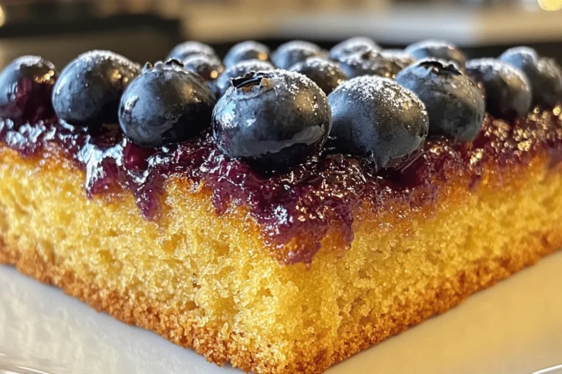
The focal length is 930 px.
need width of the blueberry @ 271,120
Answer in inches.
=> Roughly 0.6 inches.
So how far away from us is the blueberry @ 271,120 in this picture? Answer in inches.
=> Roughly 4.9 inches.
